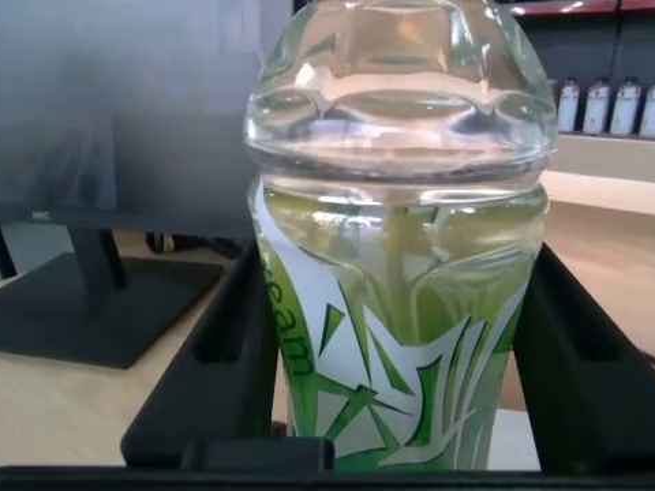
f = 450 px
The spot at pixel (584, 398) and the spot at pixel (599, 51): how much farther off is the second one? 1494 millimetres
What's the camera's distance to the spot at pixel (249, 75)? 340 millimetres
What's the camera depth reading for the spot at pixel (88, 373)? 397 millimetres
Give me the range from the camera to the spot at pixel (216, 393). 76 millimetres
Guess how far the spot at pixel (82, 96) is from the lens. 400 millimetres
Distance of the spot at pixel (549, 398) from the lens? 84 millimetres
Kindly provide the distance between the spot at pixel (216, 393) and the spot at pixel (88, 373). 382 millimetres
